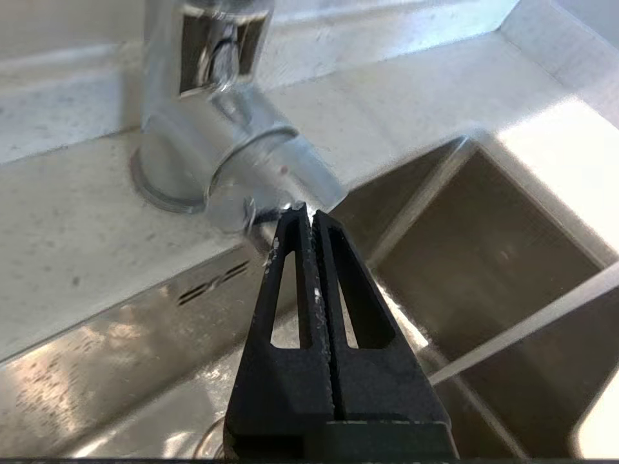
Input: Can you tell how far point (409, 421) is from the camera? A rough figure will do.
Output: Roughly 7cm from the viewpoint.
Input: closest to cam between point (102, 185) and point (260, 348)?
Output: point (260, 348)
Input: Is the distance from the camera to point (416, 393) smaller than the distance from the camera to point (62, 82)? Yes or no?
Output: Yes
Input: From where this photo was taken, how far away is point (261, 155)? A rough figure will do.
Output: The camera is 16cm from point (261, 155).
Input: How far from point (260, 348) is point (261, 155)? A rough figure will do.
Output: They're about 10cm apart.
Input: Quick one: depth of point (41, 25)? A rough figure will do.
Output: Approximately 18cm.
